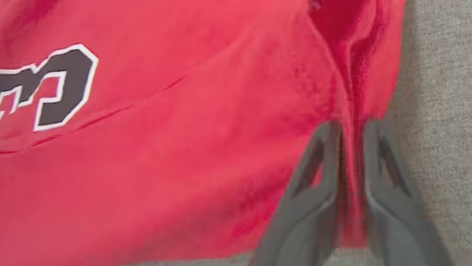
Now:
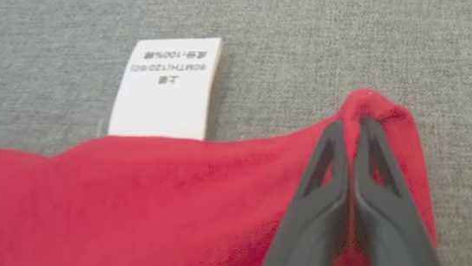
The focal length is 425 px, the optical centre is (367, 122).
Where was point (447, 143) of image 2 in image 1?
out of view
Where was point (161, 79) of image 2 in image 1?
out of view
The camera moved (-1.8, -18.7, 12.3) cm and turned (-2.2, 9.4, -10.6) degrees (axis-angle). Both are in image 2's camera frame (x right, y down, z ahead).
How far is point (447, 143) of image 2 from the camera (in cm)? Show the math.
In image 1: out of view, so can't triangulate
Depth by eye: about 11.8 cm
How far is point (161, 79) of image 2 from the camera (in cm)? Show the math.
In image 1: out of view, so can't triangulate
Depth by eye: about 12.5 cm
